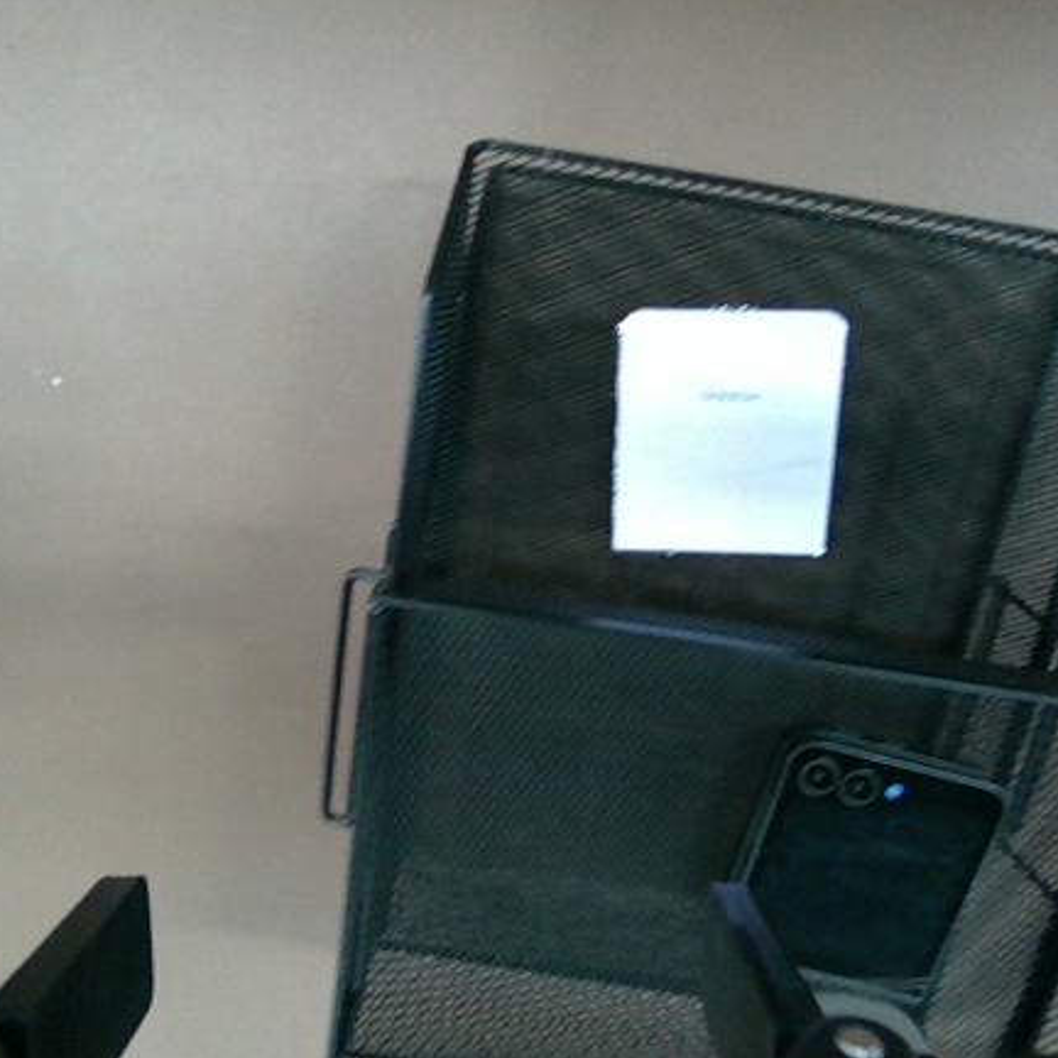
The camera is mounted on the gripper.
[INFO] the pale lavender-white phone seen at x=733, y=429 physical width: 8 centimetres.
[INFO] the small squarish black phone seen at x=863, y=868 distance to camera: 30 centimetres.
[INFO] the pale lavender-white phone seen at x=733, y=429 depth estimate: 32 centimetres.
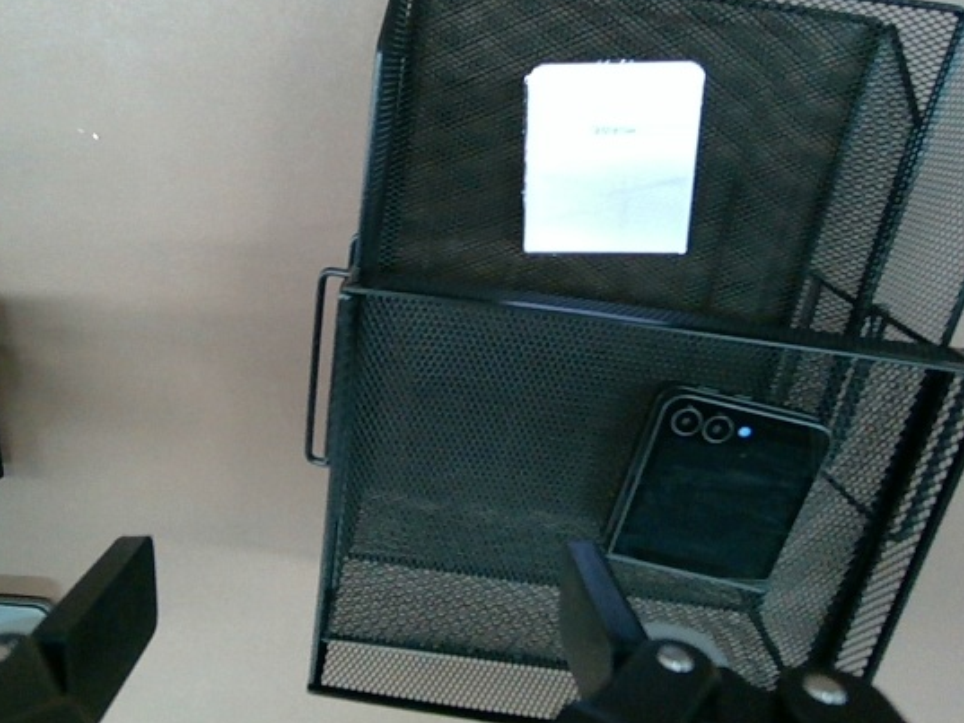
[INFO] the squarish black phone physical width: 7 centimetres.
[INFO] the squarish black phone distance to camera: 29 centimetres.
